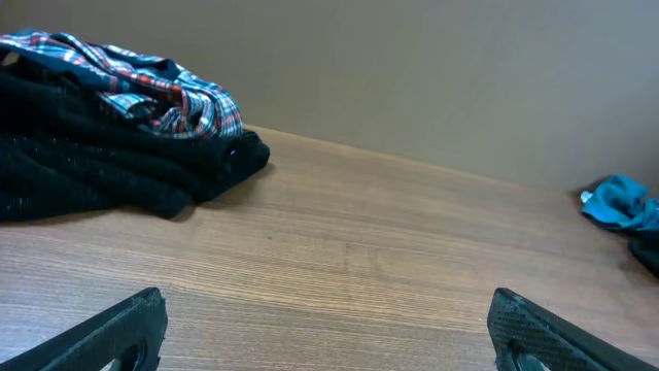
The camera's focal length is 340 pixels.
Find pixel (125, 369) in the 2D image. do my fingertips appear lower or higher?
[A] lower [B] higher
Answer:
[B] higher
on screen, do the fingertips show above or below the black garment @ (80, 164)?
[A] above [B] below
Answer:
[B] below
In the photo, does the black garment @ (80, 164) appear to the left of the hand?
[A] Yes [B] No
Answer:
[A] Yes
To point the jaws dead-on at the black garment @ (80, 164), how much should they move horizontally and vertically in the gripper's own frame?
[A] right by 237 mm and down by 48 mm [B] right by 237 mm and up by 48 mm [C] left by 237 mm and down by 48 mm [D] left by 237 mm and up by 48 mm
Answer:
[C] left by 237 mm and down by 48 mm
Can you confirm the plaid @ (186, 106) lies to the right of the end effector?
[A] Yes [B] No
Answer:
[B] No
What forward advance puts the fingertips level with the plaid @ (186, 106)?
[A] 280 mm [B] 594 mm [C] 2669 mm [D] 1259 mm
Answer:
[A] 280 mm
